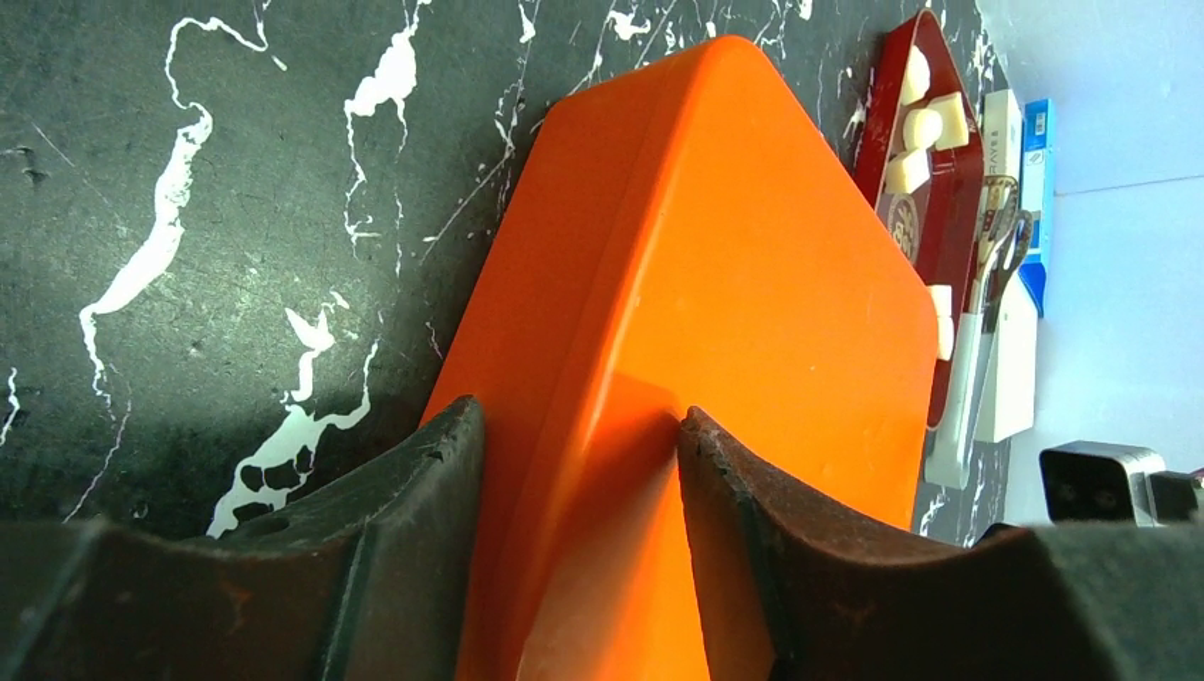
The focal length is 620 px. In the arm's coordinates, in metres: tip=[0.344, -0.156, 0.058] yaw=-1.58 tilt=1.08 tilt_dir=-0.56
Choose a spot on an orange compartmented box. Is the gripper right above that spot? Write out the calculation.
Orange compartmented box: pixel (700, 280)
Spot straight below the gripper: (581, 419)
Gap right in the image: about 0.019 m
Gap up in the image: about 0.033 m
Image right, in the arm's axes = (cos(yaw), sin(yaw)) = (cos(-1.58), sin(-1.58)) = (-0.009, -1.000)
Image up, in the arm's axes = (-sin(yaw), cos(yaw)) = (1.000, -0.009)
Move = gap right * image right + gap up * image up = 0.019 * (-0.009, -1.000) + 0.033 * (1.000, -0.009) = (0.033, -0.019) m
Target = tip + move = (0.344, -0.156) + (0.033, -0.019) = (0.377, -0.175) m
Distance to move = sqrt(0.033^2 + (-0.019)^2) = 0.038 m
Lined up (within 0.02 m)? 0.038 >= 0.02, so no
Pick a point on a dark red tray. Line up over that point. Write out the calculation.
Dark red tray: pixel (930, 220)
Spot straight below the gripper: (581, 419)
Gap right in the image: about 0.390 m
Gap up in the image: about 0.103 m
Image right, in the arm's axes = (cos(yaw), sin(yaw)) = (cos(-1.58), sin(-1.58)) = (-0.009, -1.000)
Image up, in the arm's axes = (-sin(yaw), cos(yaw)) = (1.000, -0.009)
Move = gap right * image right + gap up * image up = 0.390 * (-0.009, -1.000) + 0.103 * (1.000, -0.009) = (0.099, -0.391) m
Target = tip + move = (0.344, -0.156) + (0.099, -0.391) = (0.443, -0.547) m
Distance to move = sqrt(0.099^2 + (-0.391)^2) = 0.403 m
Lined up already (within 0.02 m)? 0.403 >= 0.02, so no
